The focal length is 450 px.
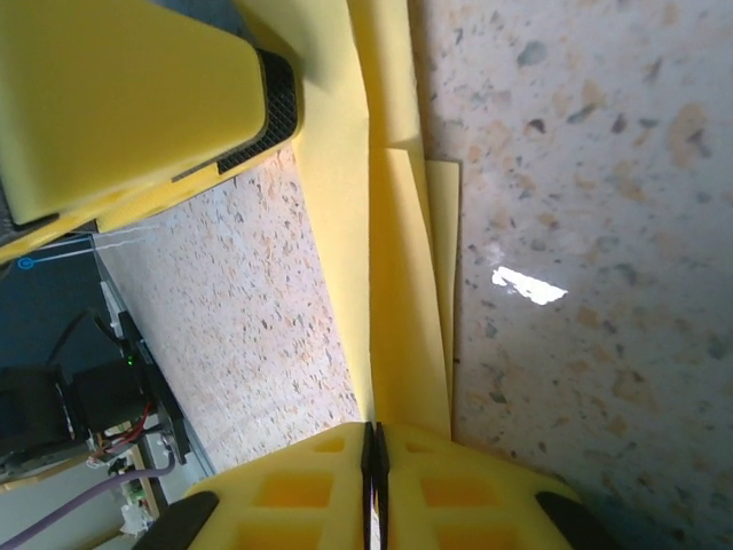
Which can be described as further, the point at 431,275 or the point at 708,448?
the point at 431,275

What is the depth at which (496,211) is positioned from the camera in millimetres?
64

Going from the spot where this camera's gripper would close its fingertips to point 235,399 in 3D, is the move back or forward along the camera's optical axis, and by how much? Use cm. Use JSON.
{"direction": "forward", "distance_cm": 12.4}

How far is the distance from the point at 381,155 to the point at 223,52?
29 mm

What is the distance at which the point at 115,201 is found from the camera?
0.077m

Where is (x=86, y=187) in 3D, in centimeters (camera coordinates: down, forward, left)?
(-1.3, 6.3, 4.0)

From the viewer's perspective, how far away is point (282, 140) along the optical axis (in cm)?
9.4

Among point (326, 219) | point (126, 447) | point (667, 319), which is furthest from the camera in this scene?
point (126, 447)

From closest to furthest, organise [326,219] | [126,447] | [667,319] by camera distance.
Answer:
[667,319] < [326,219] < [126,447]

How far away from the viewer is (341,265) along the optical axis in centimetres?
9.4

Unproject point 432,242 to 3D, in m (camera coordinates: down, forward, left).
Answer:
(-0.006, 0.073, -0.010)

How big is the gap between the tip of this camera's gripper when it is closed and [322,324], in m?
0.036

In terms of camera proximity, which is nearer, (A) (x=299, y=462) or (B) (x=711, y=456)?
(B) (x=711, y=456)

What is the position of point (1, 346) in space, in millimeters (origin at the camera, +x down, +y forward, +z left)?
(97, 643, 532)

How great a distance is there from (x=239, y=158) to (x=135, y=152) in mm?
32

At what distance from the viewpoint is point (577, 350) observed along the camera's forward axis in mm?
59

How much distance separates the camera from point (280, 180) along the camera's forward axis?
115 mm

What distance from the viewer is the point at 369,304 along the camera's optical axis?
0.289 feet

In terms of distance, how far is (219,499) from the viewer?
0.203 ft

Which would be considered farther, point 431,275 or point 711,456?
point 431,275

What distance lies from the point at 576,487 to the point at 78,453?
1.508 feet

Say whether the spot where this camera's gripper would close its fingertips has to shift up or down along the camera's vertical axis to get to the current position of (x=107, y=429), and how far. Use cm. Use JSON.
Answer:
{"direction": "down", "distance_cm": 10.6}

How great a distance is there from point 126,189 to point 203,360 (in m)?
0.198

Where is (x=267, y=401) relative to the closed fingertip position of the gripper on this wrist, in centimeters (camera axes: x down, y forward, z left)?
(1.3, 8.2, 4.1)

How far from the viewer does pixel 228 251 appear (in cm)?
16.4

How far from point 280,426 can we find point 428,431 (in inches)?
4.01

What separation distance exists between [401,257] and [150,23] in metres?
0.051
